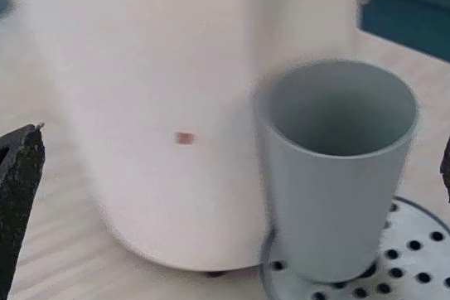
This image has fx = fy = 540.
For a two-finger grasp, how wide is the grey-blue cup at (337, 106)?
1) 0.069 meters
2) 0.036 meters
1)
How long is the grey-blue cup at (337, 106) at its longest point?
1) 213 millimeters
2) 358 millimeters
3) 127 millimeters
3)
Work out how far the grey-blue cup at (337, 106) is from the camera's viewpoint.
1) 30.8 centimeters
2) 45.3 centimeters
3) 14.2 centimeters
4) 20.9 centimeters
1)
